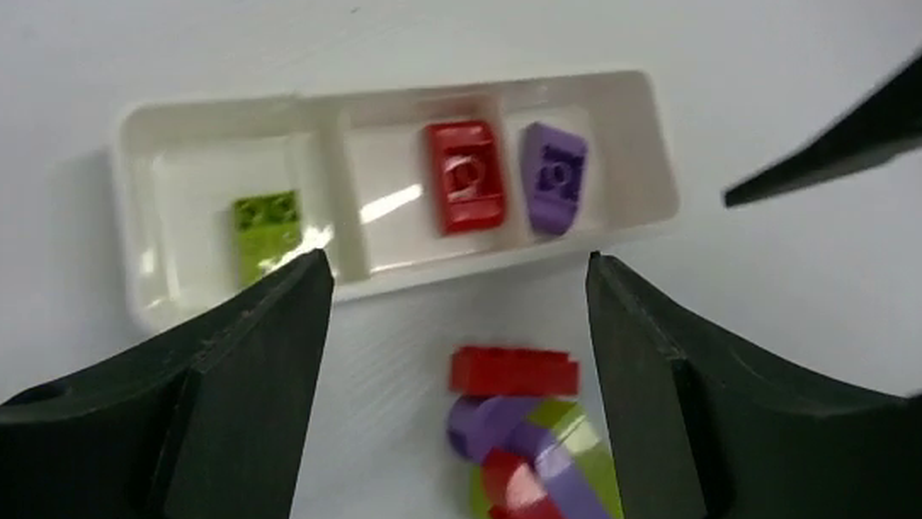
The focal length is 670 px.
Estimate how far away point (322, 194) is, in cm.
35.1
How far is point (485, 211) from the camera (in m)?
0.362
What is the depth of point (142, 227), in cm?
31.0
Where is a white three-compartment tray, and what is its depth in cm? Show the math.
Location: (349, 150)
Opposite edges: (123, 222), (661, 132)
Size in the image = √((661 - 123)² + (222 - 132)²) = 545 px
Physical size ≈ 27.3 cm
Distance = focal length · physical size / size in the image = 670 · 27.3 / 545 = 33.6 cm
